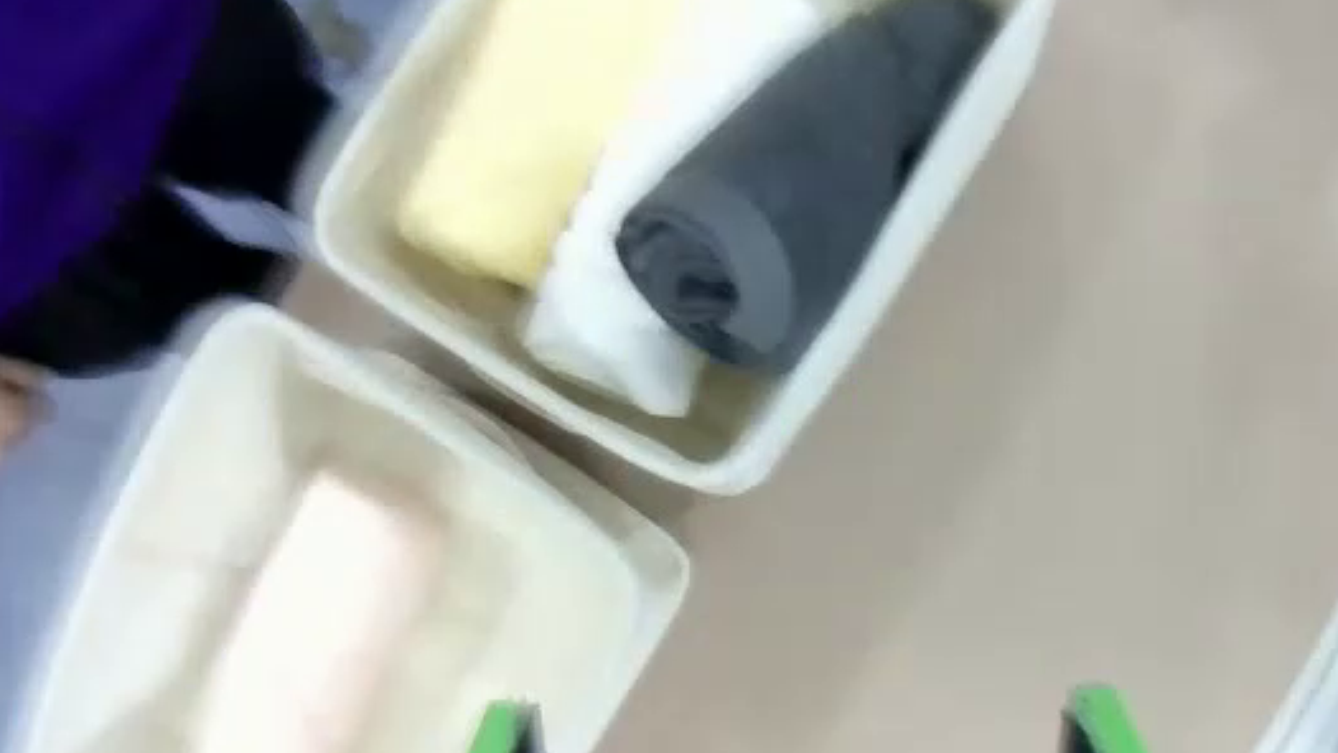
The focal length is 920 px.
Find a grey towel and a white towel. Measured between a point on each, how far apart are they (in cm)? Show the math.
Grey towel: pixel (749, 242), depth ≈ 30.9 cm
White towel: pixel (596, 331), depth ≈ 38.0 cm
Offset in the image plane ≈ 7.0 cm
Depth offset = 38.0 − 30.9 = 7.1 cm
Straight-line distance = √(offset in the image plane² + depth offset²) = √(7.0² + 7.1²) = 10.0 cm
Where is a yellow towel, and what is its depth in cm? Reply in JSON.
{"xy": [583, 13], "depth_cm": 38.9}
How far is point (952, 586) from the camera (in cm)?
45.8
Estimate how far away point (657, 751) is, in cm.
45.1
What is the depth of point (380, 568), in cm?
38.7
